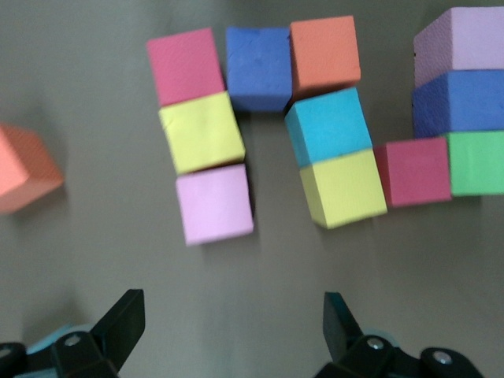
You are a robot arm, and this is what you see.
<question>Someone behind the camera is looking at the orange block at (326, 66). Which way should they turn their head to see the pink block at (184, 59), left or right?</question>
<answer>left</answer>
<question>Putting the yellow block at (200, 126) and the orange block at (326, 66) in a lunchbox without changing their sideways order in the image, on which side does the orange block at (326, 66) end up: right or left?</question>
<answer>right</answer>
